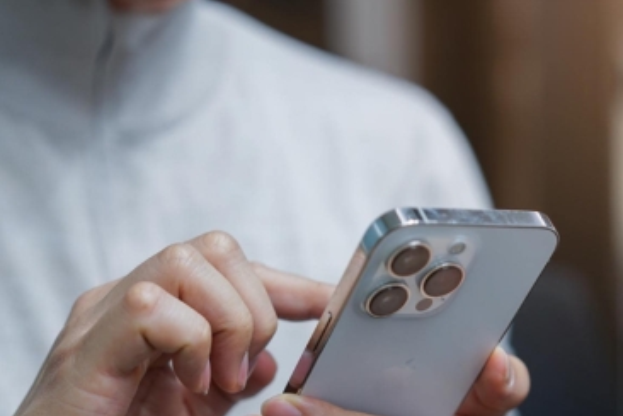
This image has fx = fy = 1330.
**Question:** Find the distance between the silver smartphone at column 422, row 311 and the camera. Reply in plain English.
**Answer:** Somewhere near 0.489 m.

**Question:** From the camera, how far is the spot at column 441, row 224? Reply in plain English.
**Answer:** Estimated at 0.448 m.

**Question:** Find the distance between the spot at column 402, row 113 and the camera. Reply in plain English.
**Answer:** The spot at column 402, row 113 sits about 0.757 m away.

